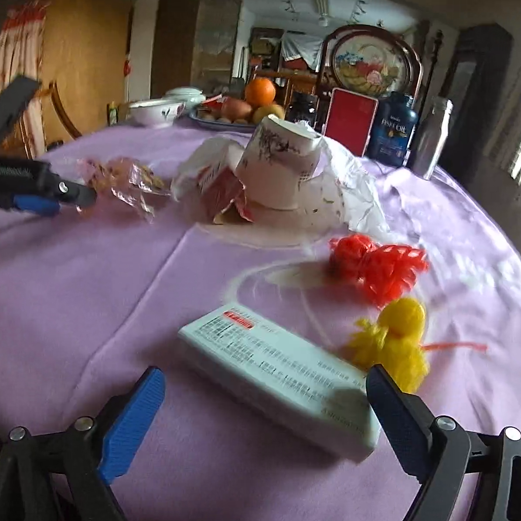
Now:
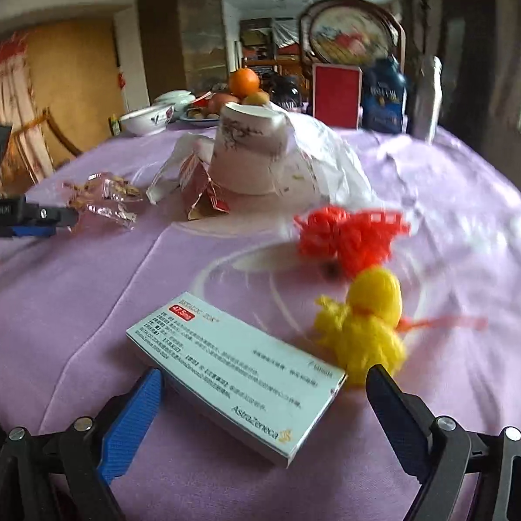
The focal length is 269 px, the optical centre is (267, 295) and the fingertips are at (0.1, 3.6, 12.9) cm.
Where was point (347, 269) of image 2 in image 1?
[371, 293]
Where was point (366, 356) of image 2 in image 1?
[397, 373]
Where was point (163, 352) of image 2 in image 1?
[235, 355]
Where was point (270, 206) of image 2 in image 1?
[292, 222]
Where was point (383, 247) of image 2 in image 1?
[408, 278]
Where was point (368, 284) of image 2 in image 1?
[399, 311]
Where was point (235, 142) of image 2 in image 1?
[271, 155]
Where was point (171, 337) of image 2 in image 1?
[239, 341]
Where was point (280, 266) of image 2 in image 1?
[310, 284]
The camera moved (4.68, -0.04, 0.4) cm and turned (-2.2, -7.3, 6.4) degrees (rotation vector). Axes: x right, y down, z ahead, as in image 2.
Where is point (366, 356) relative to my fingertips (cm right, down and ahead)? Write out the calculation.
Match in image 1: (397, 373)
Lens distortion: too large to triangulate
Depth by eye: about 11.8 cm
Right of the camera: about 4.7 cm
Down from the camera: about 2.9 cm
From the fingertips = (right, down, depth) - fingertips = (4.7, 2.9, 11.8) - (0.1, 3.6, 12.9) = (4.6, -0.7, -1.1) cm
Is that point where the fingertips would close? maybe
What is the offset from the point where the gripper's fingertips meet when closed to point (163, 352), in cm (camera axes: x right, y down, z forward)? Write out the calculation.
Match in image 1: (235, 355)
Lens distortion: small
Corrected for the turn = (235, 355) rotated by (2.2, 7.3, -6.4) degrees = (276, 345)
Disparity in x = 276 - 163 = 113 px
Pixels from centre = 276 - 267 = 9 px
Depth = (focal length * move right - pixels from centre * move ahead) / disparity = (269 * 4.68 - 9 * 0.4) / 113 = (1258.92 - 3.6) / 113 = 1255.32 / 113 = 11.1 cm
Right of the camera: about -4.6 cm
Down from the camera: about 2.6 cm
From the fingertips = (right, down, depth) - fingertips = (-4.6, 2.6, 11.1) - (0.1, 3.6, 12.9) = (-4.7, -1.0, -1.8) cm
Is that point where the fingertips would close? maybe
